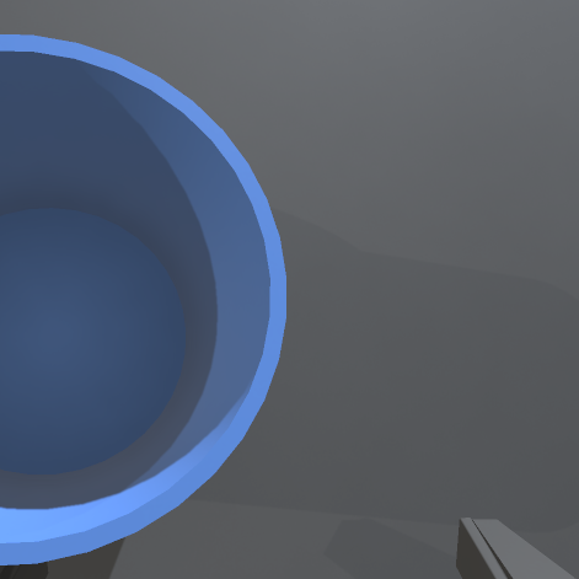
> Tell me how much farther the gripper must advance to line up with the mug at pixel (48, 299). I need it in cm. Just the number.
6.3
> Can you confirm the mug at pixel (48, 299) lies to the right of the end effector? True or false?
false
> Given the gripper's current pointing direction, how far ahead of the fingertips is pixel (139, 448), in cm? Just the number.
3.6
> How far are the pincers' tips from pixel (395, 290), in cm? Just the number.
11.6
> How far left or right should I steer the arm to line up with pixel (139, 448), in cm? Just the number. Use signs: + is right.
-2.9
